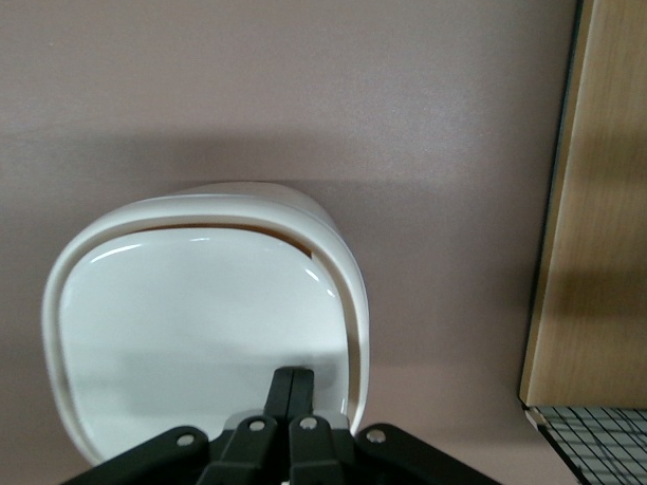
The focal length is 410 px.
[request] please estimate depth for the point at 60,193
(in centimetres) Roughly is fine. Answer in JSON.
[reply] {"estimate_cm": 28}
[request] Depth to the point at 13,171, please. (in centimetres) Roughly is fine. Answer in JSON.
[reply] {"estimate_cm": 28}
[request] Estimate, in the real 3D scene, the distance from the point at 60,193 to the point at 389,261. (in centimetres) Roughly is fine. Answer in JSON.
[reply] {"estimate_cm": 24}
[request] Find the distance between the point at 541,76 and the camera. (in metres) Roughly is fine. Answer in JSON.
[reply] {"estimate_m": 0.27}
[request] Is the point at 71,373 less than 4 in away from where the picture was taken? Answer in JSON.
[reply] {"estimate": false}
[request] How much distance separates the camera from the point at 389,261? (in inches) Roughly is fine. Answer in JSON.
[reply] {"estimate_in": 12}
